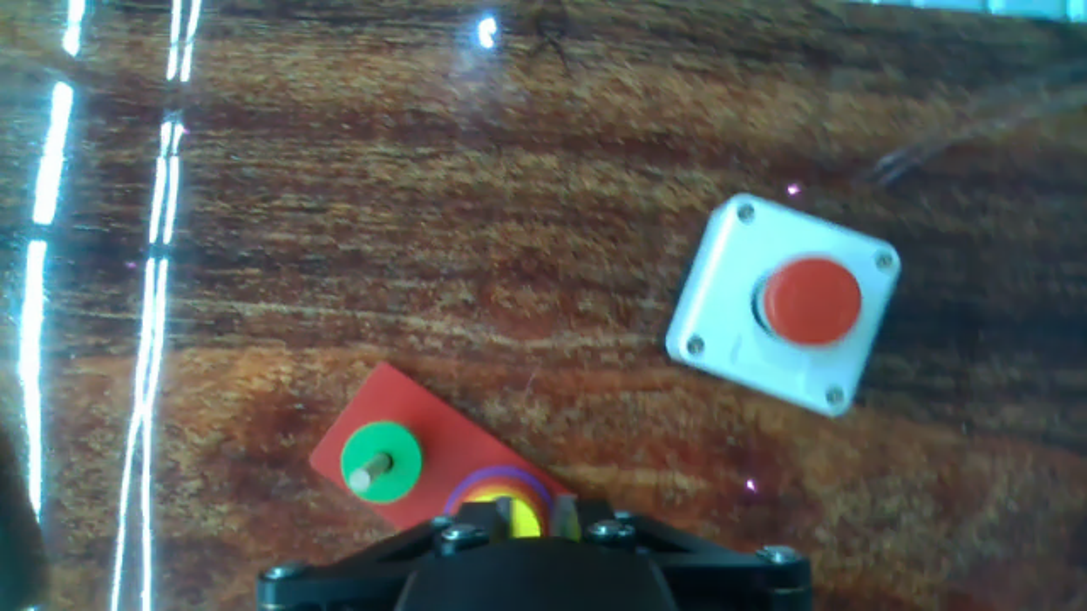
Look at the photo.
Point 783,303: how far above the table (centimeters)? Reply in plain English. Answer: Its height is 9.4 centimetres.
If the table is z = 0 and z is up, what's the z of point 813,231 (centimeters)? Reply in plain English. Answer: Its height is 6.8 centimetres.
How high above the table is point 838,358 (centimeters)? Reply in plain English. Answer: It's 6.8 centimetres up.
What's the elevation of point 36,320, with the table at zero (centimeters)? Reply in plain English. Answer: Its height is 0.0 centimetres.
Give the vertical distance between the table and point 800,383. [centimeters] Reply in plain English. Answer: Its height is 6.7 centimetres.
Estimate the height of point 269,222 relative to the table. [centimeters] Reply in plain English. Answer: It's 0.0 centimetres up.
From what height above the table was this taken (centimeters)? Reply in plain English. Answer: It's 36.5 centimetres up.
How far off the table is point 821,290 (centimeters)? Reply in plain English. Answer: Its height is 9.5 centimetres.
